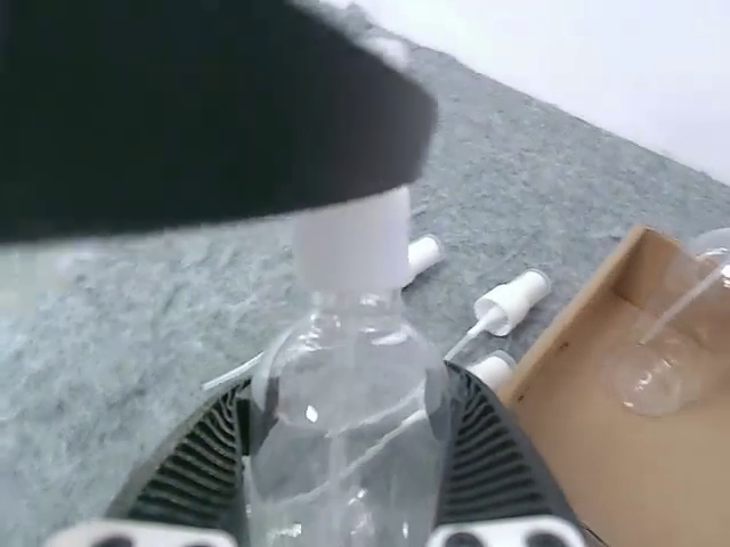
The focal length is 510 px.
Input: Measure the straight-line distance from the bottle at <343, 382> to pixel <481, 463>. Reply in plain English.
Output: I'd say 1.3 in.
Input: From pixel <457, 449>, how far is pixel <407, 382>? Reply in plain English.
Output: Best guess: 0.7 in.
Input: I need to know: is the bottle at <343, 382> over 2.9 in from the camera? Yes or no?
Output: Yes.
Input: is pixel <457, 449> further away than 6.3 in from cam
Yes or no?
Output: No.
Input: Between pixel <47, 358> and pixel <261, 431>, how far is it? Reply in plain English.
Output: That's roughly 8.4 in.
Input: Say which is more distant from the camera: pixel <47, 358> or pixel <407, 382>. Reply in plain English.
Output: Pixel <47, 358> is deeper.
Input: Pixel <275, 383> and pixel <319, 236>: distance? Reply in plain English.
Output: The distance is about 1.3 in.
